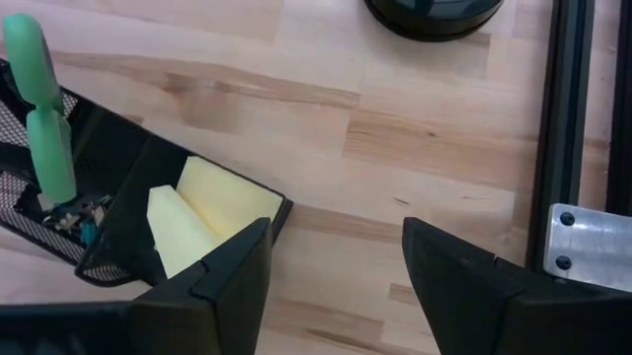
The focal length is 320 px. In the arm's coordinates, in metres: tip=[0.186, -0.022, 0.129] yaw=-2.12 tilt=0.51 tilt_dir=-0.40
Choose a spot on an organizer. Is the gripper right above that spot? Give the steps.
Organizer: at (106, 261)
Spot straight below the gripper: (343, 226)
Offset right in the picture ≈ -0.162 m
Offset up in the picture ≈ -0.025 m
Picture right, in the arm's axes = (cos(yaw), sin(yaw)) = (cos(-2.12), sin(-2.12)) = (-0.522, -0.853)
Picture up, in the arm's axes = (-sin(yaw), cos(yaw)) = (0.853, -0.522)
Move = offset right × picture right + offset up × picture up = -0.162 × (-0.522, -0.853) + (-0.025) × (0.853, -0.522) = (0.063, 0.151) m
Target = tip + move = (0.186, -0.022) + (0.063, 0.151) = (0.249, 0.129) m
Distance to move = √(0.063² + 0.151²) = 0.164 m
Lined up (within 0.02 m)? 0.164 ≥ 0.02, so no
